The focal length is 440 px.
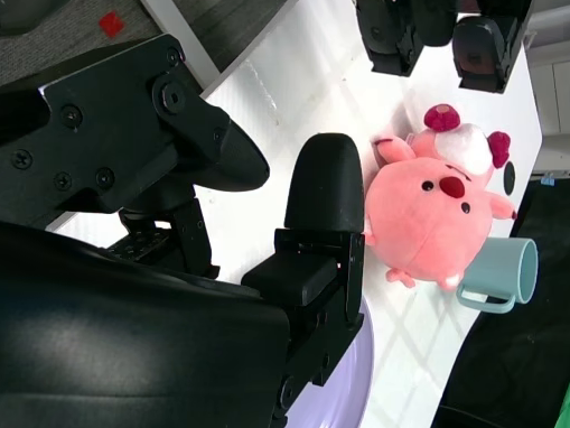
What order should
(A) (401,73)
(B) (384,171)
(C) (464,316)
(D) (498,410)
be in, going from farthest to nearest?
(D) (498,410), (C) (464,316), (B) (384,171), (A) (401,73)

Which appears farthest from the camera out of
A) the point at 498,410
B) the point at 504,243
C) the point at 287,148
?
the point at 498,410

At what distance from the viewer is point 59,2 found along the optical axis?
426 millimetres

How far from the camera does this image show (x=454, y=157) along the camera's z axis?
1.431 ft

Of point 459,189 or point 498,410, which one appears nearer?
point 459,189

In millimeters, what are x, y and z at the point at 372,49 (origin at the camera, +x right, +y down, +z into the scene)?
(56, -105, 281)

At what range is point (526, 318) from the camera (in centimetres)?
104.4

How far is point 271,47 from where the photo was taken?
346mm

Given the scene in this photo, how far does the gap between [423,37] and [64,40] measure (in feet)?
2.838

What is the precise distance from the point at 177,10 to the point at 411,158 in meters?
0.828

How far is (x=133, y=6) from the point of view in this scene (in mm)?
1004

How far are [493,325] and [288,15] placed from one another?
3.176 feet

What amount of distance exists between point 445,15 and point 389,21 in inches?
1.24

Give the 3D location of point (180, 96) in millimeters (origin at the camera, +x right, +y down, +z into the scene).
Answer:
(-22, -25, 95)

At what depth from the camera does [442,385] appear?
2.028 ft

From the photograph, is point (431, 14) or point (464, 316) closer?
point (431, 14)

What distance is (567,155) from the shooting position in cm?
271.8

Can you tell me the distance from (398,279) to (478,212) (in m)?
0.098

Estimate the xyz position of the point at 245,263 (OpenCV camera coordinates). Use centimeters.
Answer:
(-3.0, 3.8, 34.2)

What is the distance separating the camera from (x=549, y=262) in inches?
43.74

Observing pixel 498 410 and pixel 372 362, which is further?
pixel 498 410

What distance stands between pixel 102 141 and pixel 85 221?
7.58 inches

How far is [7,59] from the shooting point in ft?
2.714
